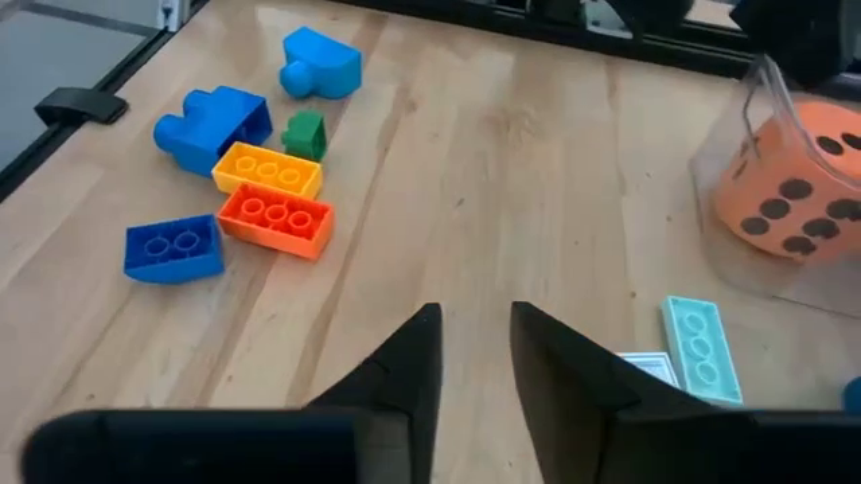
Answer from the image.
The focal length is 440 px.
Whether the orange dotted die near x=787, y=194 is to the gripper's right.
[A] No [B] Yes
[B] Yes
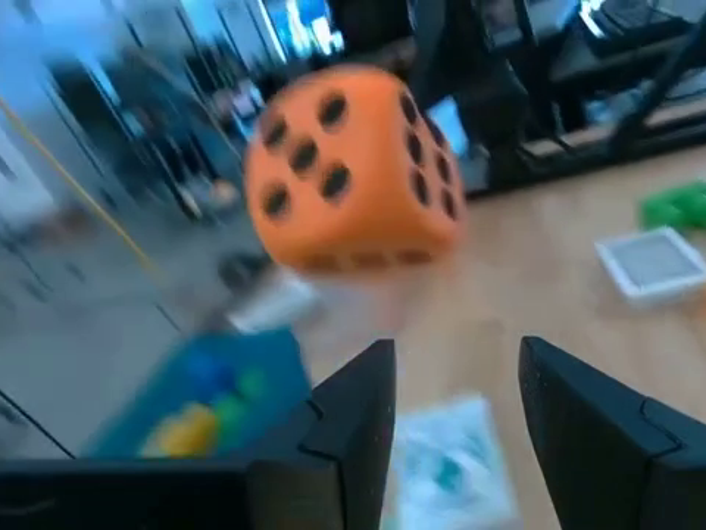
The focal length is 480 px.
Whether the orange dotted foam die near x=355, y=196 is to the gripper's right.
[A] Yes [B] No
[B] No
